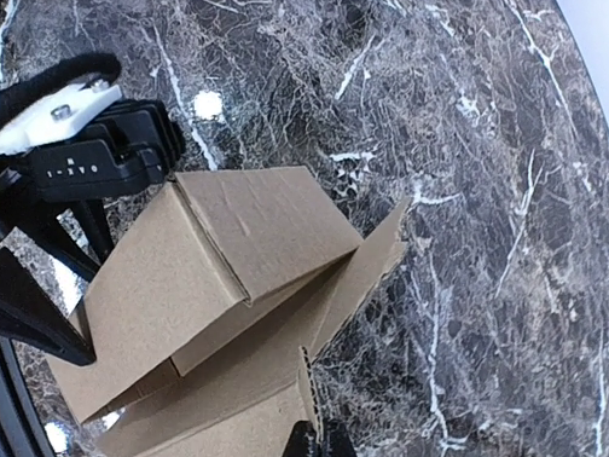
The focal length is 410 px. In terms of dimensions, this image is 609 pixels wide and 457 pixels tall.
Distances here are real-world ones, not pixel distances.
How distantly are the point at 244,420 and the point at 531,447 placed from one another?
0.404 metres

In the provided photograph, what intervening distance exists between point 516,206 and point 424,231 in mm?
117

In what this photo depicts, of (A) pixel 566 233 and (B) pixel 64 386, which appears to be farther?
(A) pixel 566 233

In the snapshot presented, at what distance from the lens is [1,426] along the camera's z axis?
0.834 feet

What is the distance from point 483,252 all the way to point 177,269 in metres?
0.316

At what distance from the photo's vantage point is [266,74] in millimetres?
338

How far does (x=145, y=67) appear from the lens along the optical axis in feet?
1.031

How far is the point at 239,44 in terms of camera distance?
33.5 centimetres

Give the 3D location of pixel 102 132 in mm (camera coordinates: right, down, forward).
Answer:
(-62, -29, 114)

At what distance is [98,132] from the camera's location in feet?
0.375

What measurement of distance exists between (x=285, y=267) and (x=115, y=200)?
0.204 meters

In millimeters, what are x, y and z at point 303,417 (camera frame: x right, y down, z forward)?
(0, 54, 111)

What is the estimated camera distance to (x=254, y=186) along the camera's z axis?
0.168m

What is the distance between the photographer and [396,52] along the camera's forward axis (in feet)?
1.218

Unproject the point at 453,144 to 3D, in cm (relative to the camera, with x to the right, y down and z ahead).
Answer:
(14.3, -8.1, 37.5)

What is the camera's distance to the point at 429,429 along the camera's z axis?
0.342 m

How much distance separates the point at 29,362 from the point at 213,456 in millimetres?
232

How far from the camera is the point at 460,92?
0.384m

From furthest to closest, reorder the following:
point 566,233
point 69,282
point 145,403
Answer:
point 566,233, point 69,282, point 145,403

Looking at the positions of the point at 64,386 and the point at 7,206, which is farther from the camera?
the point at 64,386

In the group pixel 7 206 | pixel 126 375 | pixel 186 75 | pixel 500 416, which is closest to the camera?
pixel 7 206

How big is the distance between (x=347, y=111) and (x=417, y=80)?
0.279 ft
